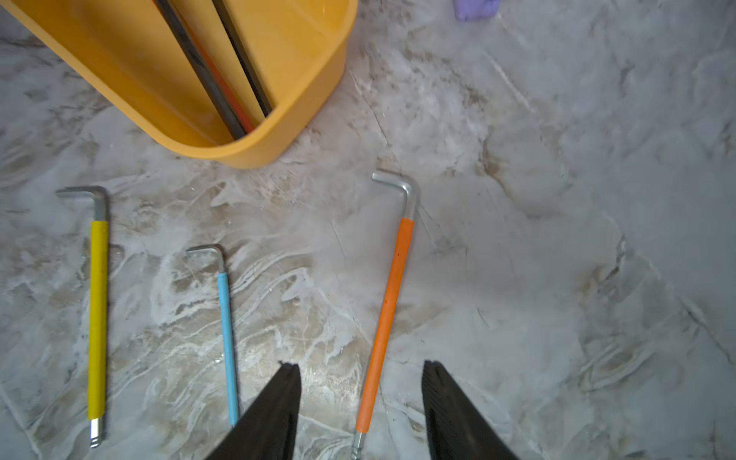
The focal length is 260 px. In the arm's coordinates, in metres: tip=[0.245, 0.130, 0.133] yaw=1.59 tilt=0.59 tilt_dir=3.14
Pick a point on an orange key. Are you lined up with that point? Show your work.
Orange key: pixel (388, 307)
Where the gripper would land: (362, 315)
Gap right in the picture ≈ 0.021 m
Gap up in the picture ≈ 0.007 m
Picture right, in the arm's axes = (cos(yaw), sin(yaw)) = (cos(1.59), sin(1.59)) = (-0.019, 1.000)
Picture up, in the arm's axes = (-sin(yaw), cos(yaw)) = (-1.000, -0.019)
Move = gap right × picture right + gap up × picture up = 0.021 × (-0.019, 1.000) + 0.007 × (-1.000, -0.019) = (-0.007, 0.021) m
Goal = tip + move = (0.245, 0.130) + (-0.007, 0.021) = (0.238, 0.151) m
Distance to move = √((-0.007)² + 0.021²) = 0.022 m
Lined up (within 0.02 m)? 0.022 ≥ 0.02, so no
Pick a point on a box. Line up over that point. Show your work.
Box: pixel (303, 91)
Where the gripper would land: (362, 315)
Gap right in the picture ≈ -0.036 m
Gap up in the picture ≈ 0.135 m
Picture right, in the arm's axes = (cos(yaw), sin(yaw)) = (cos(1.59), sin(1.59)) = (-0.019, 1.000)
Picture up, in the arm's axes = (-sin(yaw), cos(yaw)) = (-1.000, -0.019)
Move = gap right × picture right + gap up × picture up = -0.036 × (-0.019, 1.000) + 0.135 × (-1.000, -0.019) = (-0.134, -0.039) m
Goal = tip + move = (0.245, 0.130) + (-0.134, -0.039) = (0.111, 0.091) m
Distance to move = √((-0.134)² + (-0.039)²) = 0.140 m
Lined up to begin with (within 0.02 m)? 0.140 ≥ 0.02, so no
